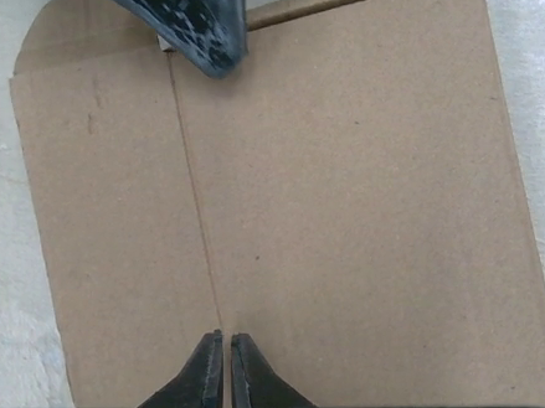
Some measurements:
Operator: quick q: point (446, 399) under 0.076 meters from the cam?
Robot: Nope
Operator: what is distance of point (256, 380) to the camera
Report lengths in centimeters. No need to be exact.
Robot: 10 centimeters
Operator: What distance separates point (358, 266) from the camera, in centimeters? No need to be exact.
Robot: 15 centimeters
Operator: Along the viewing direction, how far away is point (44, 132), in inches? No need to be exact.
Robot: 7 inches
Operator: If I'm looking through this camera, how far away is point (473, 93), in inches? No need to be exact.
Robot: 6 inches
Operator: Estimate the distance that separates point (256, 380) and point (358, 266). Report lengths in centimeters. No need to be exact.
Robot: 6 centimeters
